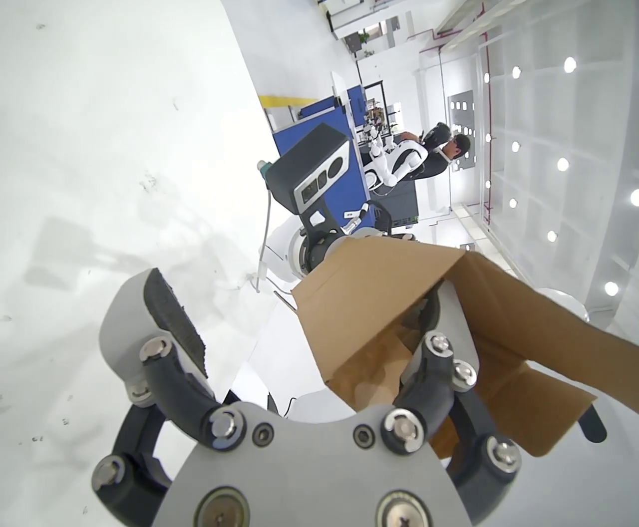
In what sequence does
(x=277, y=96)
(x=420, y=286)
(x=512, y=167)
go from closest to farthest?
(x=420, y=286)
(x=277, y=96)
(x=512, y=167)

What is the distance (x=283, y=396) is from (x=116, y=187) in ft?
6.203

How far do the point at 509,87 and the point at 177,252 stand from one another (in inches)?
288.25

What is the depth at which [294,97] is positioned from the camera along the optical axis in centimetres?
284.8

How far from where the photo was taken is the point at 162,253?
0.917 ft

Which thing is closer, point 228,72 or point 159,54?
point 159,54

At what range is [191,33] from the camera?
36.7 centimetres

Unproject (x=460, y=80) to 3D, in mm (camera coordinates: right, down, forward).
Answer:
(3560, -4514, 5372)

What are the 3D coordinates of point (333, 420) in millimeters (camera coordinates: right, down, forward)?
(40, 272, 423)

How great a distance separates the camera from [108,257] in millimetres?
224

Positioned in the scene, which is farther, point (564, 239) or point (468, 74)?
point (468, 74)

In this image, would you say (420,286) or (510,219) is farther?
(510,219)

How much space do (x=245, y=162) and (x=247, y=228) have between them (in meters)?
0.139

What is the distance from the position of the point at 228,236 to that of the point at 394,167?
7.678 feet

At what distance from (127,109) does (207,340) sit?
0.296 metres

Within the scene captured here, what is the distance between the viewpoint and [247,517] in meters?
0.046

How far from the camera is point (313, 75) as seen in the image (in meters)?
3.662

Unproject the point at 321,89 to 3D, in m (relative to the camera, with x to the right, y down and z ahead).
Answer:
(0.178, -3.035, 3.935)

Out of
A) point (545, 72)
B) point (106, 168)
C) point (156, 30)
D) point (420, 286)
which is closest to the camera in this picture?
point (420, 286)

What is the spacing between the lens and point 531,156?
4.602m

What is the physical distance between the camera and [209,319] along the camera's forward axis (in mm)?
332

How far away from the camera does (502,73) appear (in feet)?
15.566

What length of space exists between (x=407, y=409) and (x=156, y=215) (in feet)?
1.039
